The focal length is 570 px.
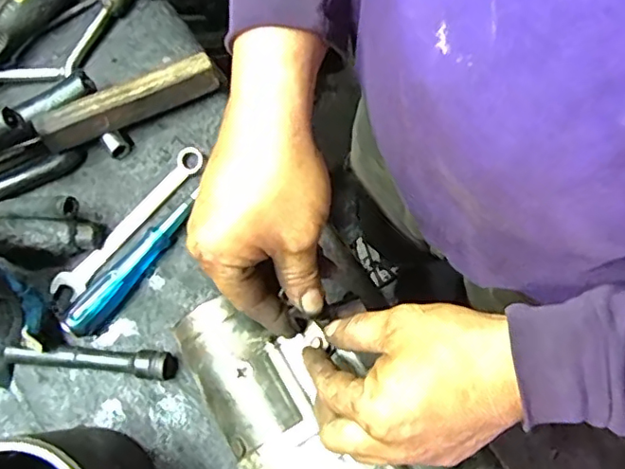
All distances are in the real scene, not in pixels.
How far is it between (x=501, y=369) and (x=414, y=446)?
2.50 inches

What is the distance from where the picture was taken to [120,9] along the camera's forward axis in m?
0.535

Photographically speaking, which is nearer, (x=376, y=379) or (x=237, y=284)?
(x=376, y=379)

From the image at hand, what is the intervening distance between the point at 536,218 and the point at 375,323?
10.8cm

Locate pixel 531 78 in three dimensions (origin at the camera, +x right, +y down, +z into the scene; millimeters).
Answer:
(89, -62, 230)

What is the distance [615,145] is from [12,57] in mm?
504

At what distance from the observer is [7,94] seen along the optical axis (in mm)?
524

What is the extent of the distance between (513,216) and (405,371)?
9.7cm

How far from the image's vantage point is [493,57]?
23.7 cm

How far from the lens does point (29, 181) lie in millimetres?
494

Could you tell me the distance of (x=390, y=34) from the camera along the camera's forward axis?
0.892ft

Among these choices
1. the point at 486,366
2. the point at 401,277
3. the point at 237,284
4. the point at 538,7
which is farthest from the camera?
the point at 401,277

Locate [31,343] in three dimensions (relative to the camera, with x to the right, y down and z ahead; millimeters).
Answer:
(-215, 85, 443)

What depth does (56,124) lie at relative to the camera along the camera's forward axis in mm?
469

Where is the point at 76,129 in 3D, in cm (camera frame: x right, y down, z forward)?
(-19.0, -8.4, 47.5)

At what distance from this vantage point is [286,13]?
303 millimetres

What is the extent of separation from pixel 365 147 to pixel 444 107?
1.067ft

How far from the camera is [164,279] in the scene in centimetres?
48.5

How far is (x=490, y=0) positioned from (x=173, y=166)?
340mm

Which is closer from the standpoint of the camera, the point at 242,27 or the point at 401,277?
the point at 242,27

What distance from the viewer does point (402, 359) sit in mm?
298

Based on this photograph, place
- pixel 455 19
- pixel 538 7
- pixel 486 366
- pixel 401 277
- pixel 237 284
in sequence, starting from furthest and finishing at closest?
pixel 401 277 → pixel 237 284 → pixel 486 366 → pixel 455 19 → pixel 538 7

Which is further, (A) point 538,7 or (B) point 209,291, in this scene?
(B) point 209,291
